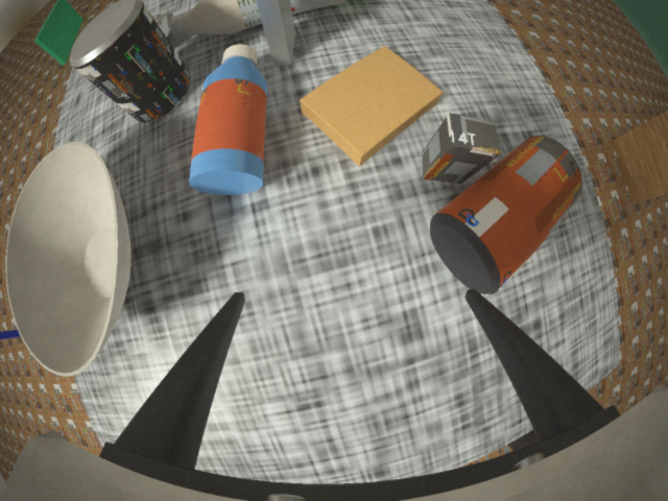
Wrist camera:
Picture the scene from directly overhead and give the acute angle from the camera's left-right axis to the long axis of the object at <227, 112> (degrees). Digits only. 87
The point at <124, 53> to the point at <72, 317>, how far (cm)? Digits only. 22.4
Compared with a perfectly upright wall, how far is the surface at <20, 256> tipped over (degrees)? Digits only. 29
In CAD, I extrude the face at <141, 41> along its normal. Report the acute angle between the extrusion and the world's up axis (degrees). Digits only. 90
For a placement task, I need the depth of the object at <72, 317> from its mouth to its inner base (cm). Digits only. 7.2
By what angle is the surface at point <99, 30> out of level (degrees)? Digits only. 0
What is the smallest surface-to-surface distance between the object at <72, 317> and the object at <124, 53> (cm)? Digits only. 5.1
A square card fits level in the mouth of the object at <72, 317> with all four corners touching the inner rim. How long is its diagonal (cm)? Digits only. 17.3
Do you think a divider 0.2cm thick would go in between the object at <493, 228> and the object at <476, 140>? yes
